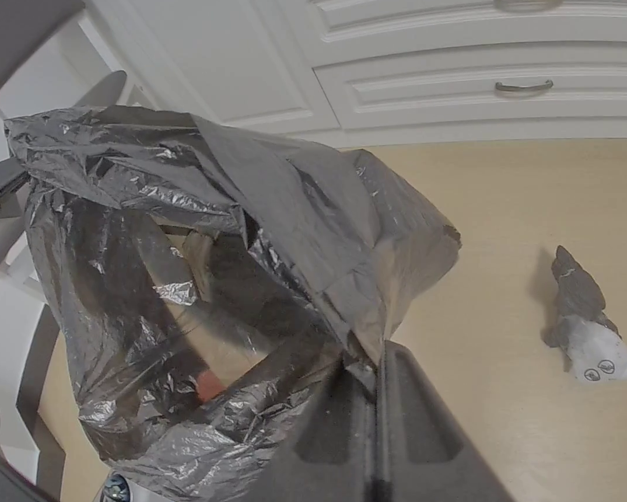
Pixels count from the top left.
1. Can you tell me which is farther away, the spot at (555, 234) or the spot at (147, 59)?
Comparing the spot at (555, 234) with the spot at (147, 59), the object at greater depth is the spot at (147, 59).
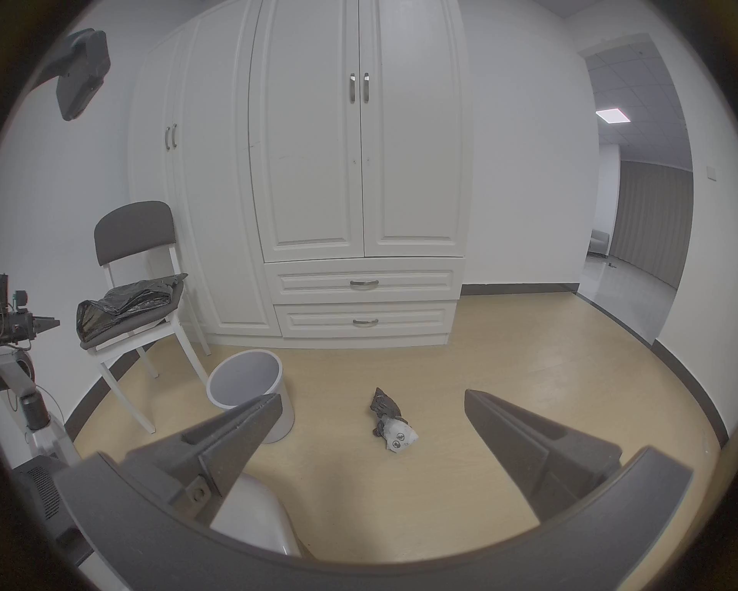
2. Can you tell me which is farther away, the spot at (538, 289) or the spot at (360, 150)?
Comparing the spot at (538, 289) with the spot at (360, 150), the object at greater depth is the spot at (538, 289).
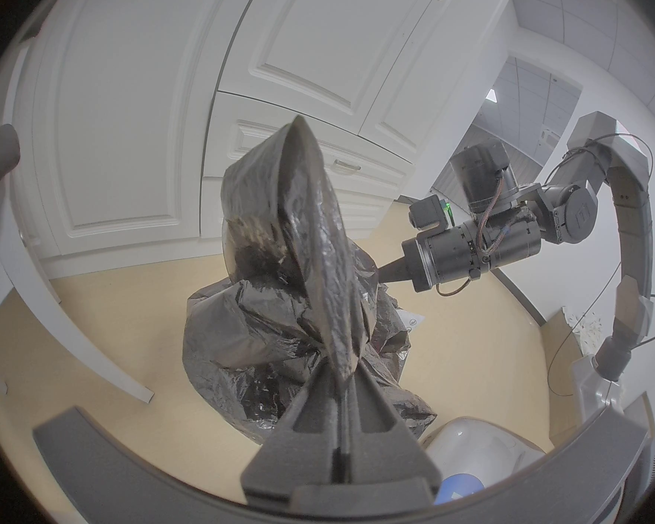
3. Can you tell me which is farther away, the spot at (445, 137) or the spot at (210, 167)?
Comparing the spot at (445, 137) with the spot at (210, 167), the object at greater depth is the spot at (445, 137).
